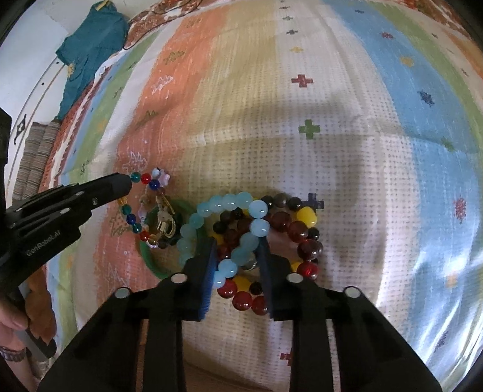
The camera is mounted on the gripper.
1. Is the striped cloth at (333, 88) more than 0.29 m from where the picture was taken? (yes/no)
No.
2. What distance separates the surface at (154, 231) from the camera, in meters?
Approx. 0.157 m.
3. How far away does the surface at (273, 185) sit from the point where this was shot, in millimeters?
Approx. 134 mm.
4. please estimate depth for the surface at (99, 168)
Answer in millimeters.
Approx. 222 mm.
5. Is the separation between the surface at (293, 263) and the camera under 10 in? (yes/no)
Yes.
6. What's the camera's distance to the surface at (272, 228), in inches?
Approx. 5.0 in.
